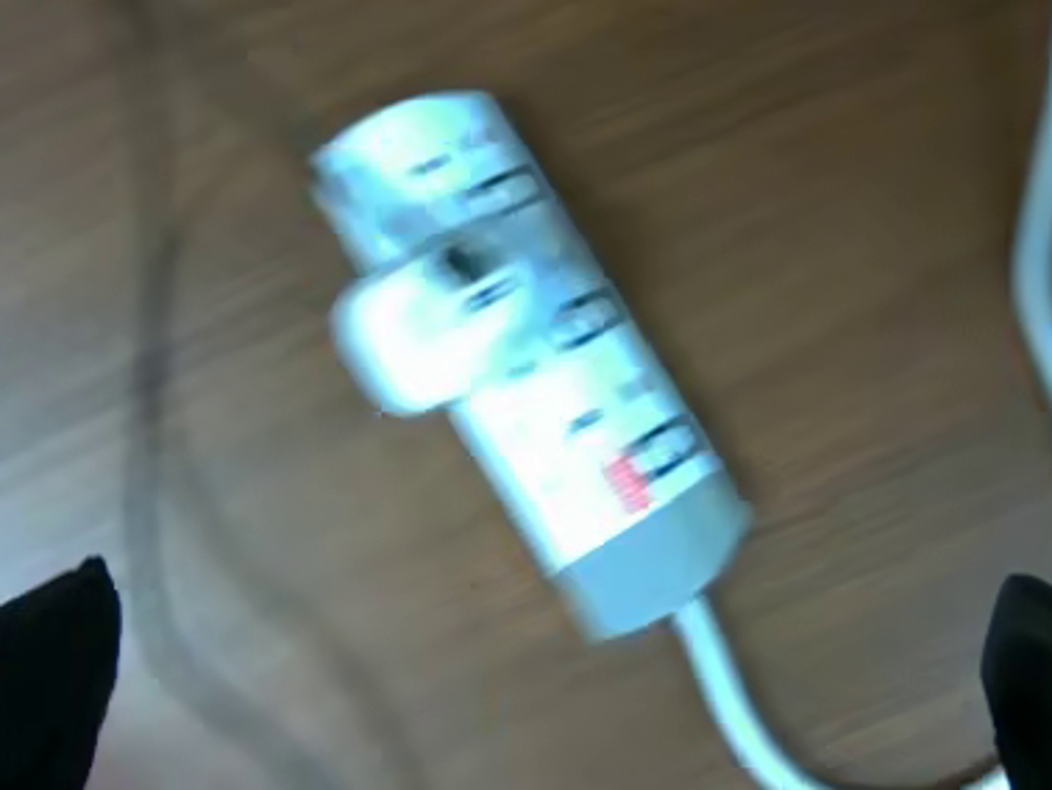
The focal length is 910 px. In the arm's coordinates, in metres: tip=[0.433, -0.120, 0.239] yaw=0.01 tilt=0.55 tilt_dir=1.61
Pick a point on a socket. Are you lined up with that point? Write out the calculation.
Socket: at (535, 418)
Where the gripper would land: (565, 462)
Gap right in the picture ≈ -0.011 m
Gap up in the picture ≈ 0.015 m
Picture right, in the arm's axes = (cos(yaw), sin(yaw)) = (cos(0.01), sin(0.01)) = (1.000, 0.010)
Picture up, in the arm's axes = (-sin(yaw), cos(yaw)) = (-0.010, 1.000)
Move = gap right * picture right + gap up * picture up = -0.011 * (1.000, 0.010) + 0.015 * (-0.010, 1.000) = (-0.011, 0.015) m
Goal = tip + move = (0.433, -0.120) + (-0.011, 0.015) = (0.422, -0.105) m
Length of the move = sqrt((-0.011)^2 + 0.015^2) = 0.019 m
Lined up (within 0.02 m)? 0.019 < 0.02, so yes
